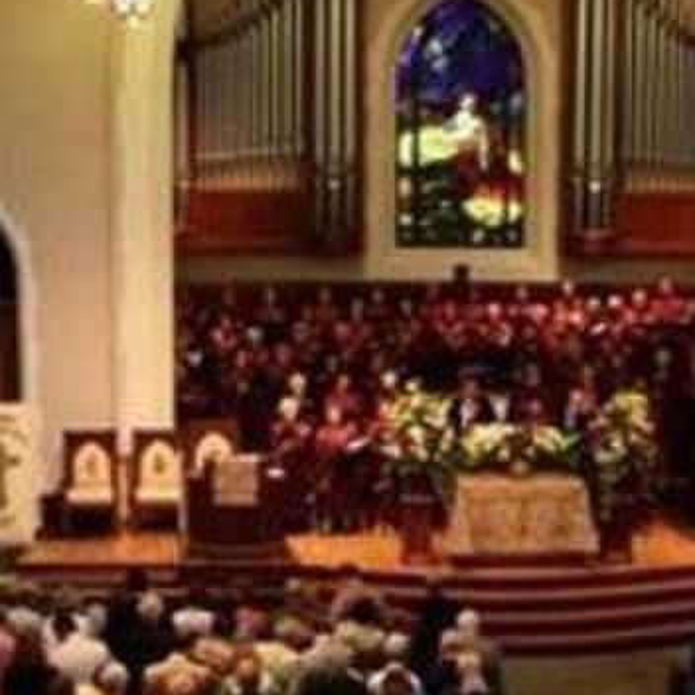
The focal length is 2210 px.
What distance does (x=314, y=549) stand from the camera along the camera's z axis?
1798 centimetres

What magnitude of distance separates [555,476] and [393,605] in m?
1.70

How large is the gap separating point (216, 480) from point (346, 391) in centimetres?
269

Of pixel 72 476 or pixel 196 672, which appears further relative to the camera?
pixel 72 476

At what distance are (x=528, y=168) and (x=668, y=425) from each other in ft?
10.6

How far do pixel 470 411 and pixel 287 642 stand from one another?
20.4ft

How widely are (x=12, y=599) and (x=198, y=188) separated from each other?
333 inches

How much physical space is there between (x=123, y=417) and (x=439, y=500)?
302 centimetres

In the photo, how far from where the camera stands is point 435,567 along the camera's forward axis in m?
17.3

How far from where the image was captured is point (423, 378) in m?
20.9

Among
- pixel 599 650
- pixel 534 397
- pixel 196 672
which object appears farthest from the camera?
pixel 534 397

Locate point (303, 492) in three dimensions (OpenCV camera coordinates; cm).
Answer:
(-37, 121, 1846)

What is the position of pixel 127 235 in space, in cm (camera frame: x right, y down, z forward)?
(-187, -95, 1895)

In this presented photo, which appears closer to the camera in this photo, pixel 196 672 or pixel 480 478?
pixel 196 672

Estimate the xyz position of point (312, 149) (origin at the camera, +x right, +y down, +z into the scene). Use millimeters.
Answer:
(-325, -1885, 21123)

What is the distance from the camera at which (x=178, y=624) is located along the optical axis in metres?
12.9

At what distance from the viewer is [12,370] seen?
19.2 m

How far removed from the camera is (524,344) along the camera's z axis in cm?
2086

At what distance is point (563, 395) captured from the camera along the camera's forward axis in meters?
20.6

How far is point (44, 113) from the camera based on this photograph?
62.0 ft

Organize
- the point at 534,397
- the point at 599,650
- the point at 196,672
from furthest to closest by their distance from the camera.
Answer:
the point at 534,397
the point at 599,650
the point at 196,672

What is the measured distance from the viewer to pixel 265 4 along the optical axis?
69.5 feet
